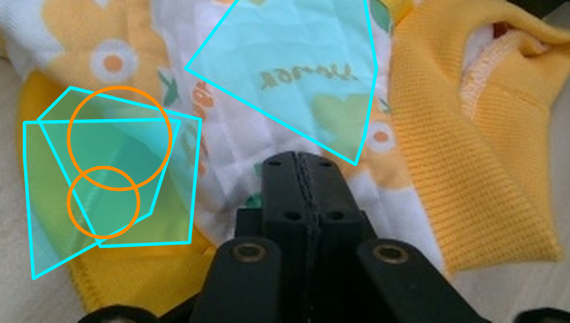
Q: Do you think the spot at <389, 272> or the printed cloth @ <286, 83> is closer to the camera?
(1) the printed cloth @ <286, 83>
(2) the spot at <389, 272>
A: 2
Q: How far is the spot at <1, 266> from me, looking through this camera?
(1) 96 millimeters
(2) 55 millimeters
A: 1
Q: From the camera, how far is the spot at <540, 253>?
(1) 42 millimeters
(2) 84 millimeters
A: 2
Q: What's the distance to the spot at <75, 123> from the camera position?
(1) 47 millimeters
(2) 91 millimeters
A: 2
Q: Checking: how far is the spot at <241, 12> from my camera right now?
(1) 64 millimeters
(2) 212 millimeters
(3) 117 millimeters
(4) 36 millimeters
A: 3
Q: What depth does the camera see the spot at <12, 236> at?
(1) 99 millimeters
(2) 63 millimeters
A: 1
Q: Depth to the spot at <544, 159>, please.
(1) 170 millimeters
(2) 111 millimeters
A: 2
